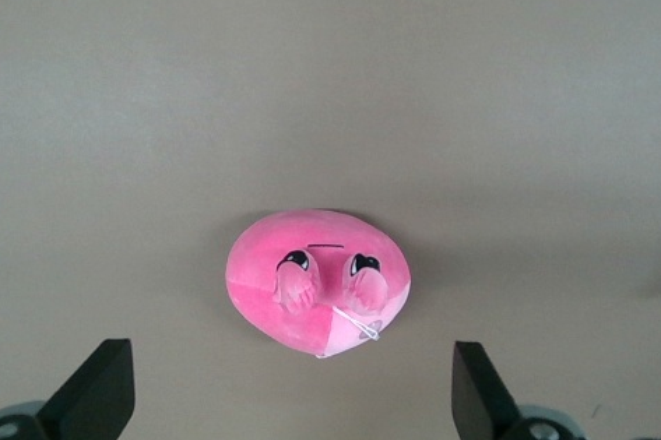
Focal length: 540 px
Q1. What's the fingertip-to-target distance if the target is the pink toy seen at 317,278? Round it. Don't use digits.
A1. thirty-two centimetres

